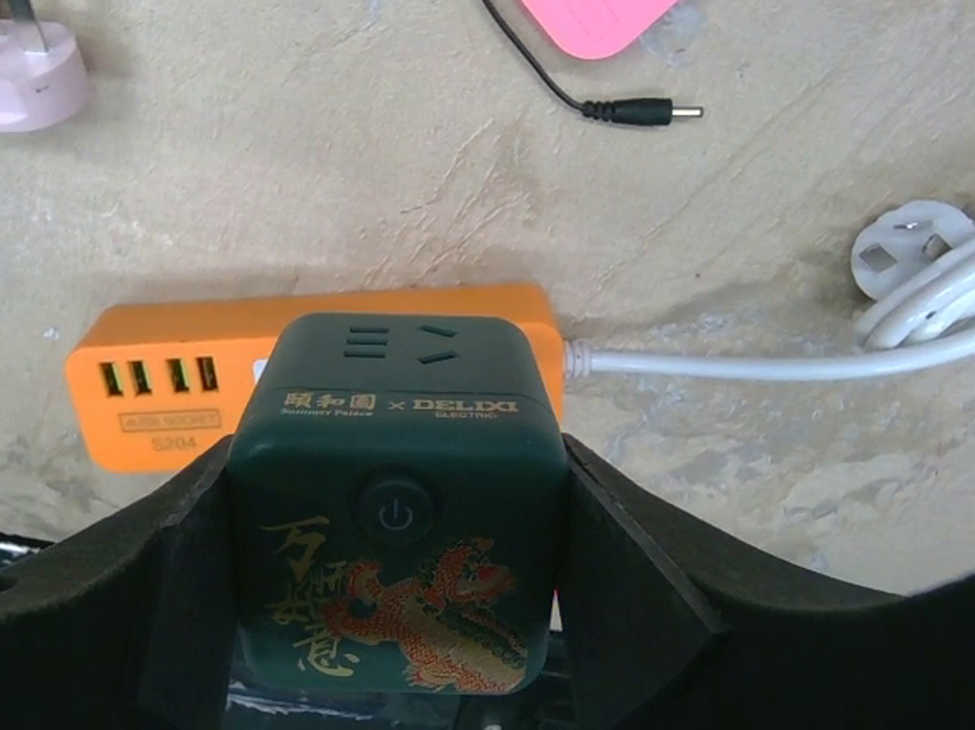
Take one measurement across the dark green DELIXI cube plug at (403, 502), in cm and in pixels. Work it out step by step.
True span ≈ 5.4 cm
Endpoints: (233, 499), (565, 506)
Apparent span = √((565 − 233)² + (506 − 499)²) = 332 px
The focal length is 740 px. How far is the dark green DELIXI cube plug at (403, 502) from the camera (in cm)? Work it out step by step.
Depth = focal length × true span / apparent span = 740 × 5.4 / 332 = 12.0 cm
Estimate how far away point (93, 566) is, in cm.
8.3
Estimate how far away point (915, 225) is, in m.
0.228
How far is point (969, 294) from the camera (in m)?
0.213
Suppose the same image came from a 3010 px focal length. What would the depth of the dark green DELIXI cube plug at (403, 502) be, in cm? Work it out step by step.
Depth = focal length × true span / apparent span = 3010 × 5.4 / 332 = 49.0 cm
